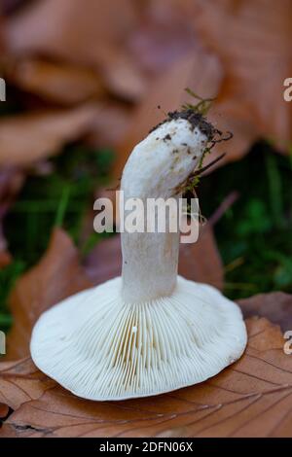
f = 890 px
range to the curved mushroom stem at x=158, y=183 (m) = 0.228
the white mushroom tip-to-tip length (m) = 0.078
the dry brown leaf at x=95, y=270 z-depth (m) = 0.302
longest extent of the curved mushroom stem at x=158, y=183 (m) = 0.047
